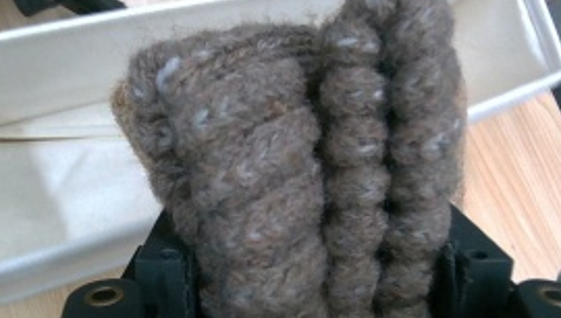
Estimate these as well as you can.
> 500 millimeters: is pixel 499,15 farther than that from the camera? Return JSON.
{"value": false}
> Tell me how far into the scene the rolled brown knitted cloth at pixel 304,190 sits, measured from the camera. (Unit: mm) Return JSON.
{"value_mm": 72}
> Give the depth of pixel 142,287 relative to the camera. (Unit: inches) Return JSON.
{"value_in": 2.9}
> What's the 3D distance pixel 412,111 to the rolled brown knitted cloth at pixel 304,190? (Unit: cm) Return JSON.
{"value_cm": 2.1}
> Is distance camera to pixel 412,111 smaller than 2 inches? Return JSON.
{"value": false}
